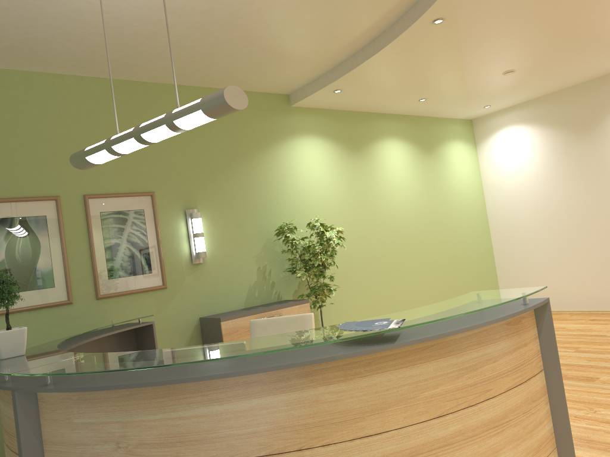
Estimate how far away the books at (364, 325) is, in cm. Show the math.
Endpoints: (338, 328), (389, 323)
Physical span ≈ 22.4 cm
Span in pixels = sqrt((389 - 338)^2 + (328 - 323)^2) = 51 px
Focal length ≈ 530 px
Distance = focal length * physical span / span in pixels = 530 * 22.4 / 51 = 232.8 cm
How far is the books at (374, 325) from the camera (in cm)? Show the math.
Endpoints: (358, 325), (391, 322)
Physical span ≈ 13.8 cm
Span in pixels = sqrt((391 - 358)^2 + (325 - 322)^2) = 33 px
Distance = focal length * physical span / span in pixels = 530 * 13.8 / 33 = 221.6 cm
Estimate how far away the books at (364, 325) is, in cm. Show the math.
Endpoints: (338, 328), (388, 323)
Physical span ≈ 21.3 cm
Span in pixels = sqrt((388 - 338)^2 + (328 - 323)^2) = 50 px
Distance = focal length * physical span / span in pixels = 530 * 21.3 / 50 = 225.8 cm
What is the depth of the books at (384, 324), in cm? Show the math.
Endpoints: (368, 320), (405, 319)
Physical span ≈ 15.3 cm
Span in pixels = sqrt((405 - 368)^2 + (320 - 319)^2) = 37 px
Distance = focal length * physical span / span in pixels = 530 * 15.3 / 37 = 219.2 cm
